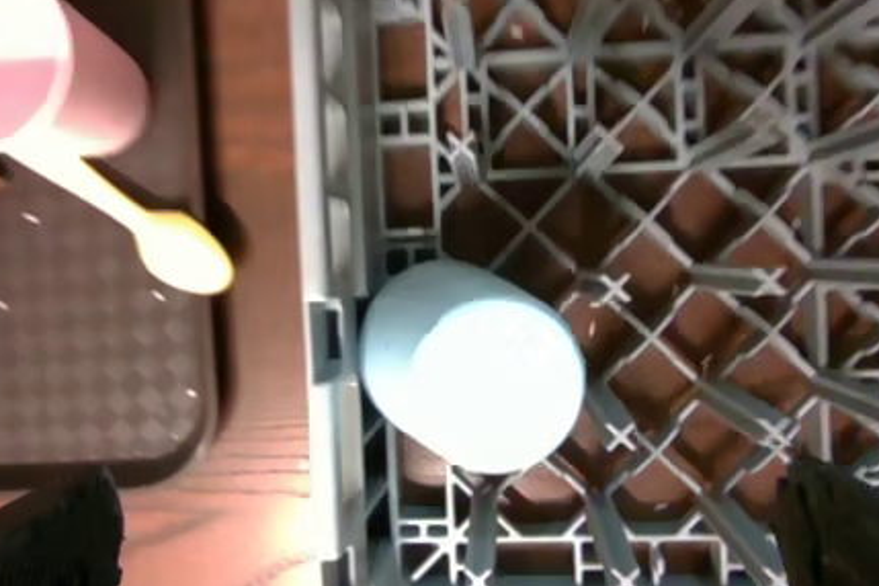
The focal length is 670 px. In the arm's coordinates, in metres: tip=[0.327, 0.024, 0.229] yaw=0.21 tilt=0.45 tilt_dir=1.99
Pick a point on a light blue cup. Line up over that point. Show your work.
Light blue cup: at (470, 355)
Going straight down, the gripper lands at: (471, 391)
Error right in the picture ≈ -0.001 m
Error up in the picture ≈ 0.011 m
Picture right, in the arm's axes = (cos(yaw), sin(yaw)) = (cos(0.21), sin(0.21)) = (0.978, 0.208)
Picture up, in the arm's axes = (-sin(yaw), cos(yaw)) = (-0.208, 0.978)
Move = error right × picture right + error up × picture up = -0.001 × (0.978, 0.208) + 0.011 × (-0.208, 0.978) = (-0.003, 0.011) m
Target = tip + move = (0.327, 0.024) + (-0.003, 0.011) = (0.324, 0.035) m
Length of the move = √((-0.003)² + 0.011²) = 0.011 m
Lined up before the move (within 0.02 m)? 0.011 < 0.02, so yes
